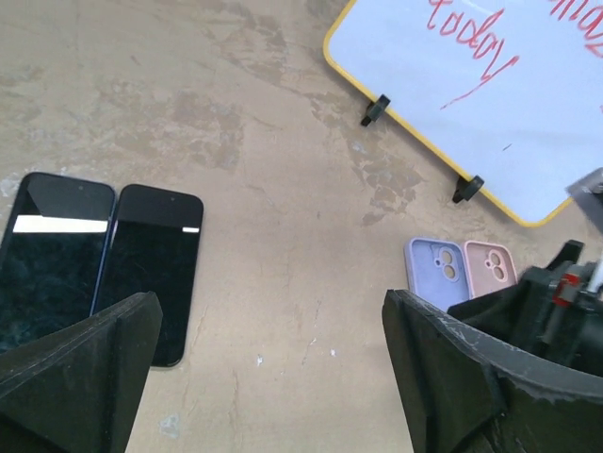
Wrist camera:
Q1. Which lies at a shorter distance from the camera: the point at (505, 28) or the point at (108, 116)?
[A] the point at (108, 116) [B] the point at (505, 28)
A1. A

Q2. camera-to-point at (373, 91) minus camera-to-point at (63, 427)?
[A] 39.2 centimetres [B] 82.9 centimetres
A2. A

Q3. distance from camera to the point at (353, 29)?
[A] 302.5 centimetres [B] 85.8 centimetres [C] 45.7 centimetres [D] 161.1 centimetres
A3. C

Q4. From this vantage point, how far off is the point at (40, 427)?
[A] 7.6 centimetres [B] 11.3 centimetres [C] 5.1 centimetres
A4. A

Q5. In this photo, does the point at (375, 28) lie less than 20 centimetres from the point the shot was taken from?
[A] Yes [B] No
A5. B

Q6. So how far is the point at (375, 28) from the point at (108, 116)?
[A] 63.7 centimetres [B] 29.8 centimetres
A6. B

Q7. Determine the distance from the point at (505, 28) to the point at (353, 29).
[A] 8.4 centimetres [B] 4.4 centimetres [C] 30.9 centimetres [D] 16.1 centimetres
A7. D

